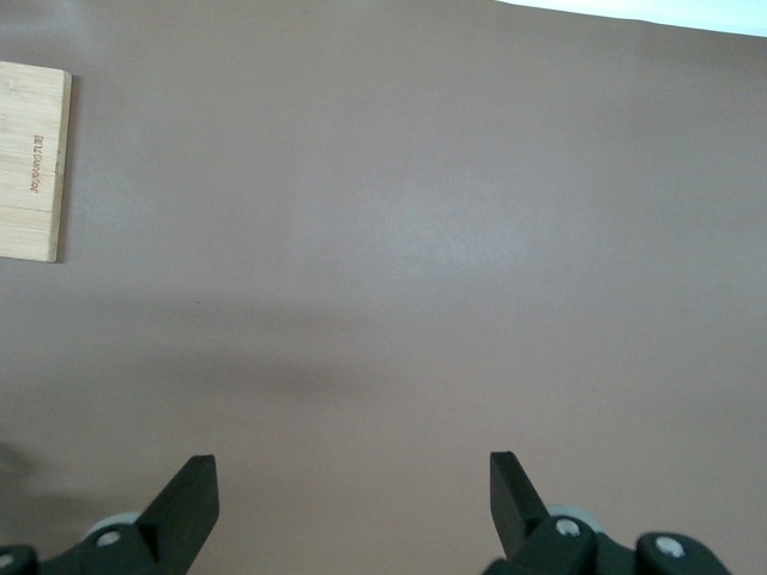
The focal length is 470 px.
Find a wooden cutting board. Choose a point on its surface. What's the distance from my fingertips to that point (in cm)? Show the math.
Where the fingertips would meet: at (355, 458), depth ≈ 16.4 cm
Wooden cutting board: at (32, 92), depth ≈ 56.3 cm
Forward = object depth - fingertip depth = 56.3 - 16.4 = 39.9 cm
Right of the fingertips ≈ -42.2 cm
Down from the fingertips ≈ -30.1 cm
Straight-line distance = √(forward² + right² + down²) = √(39.9² + (-42.2)² + (-30.1)²) = 65.4 cm
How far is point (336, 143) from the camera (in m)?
0.596
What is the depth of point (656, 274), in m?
0.617
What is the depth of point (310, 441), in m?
0.609
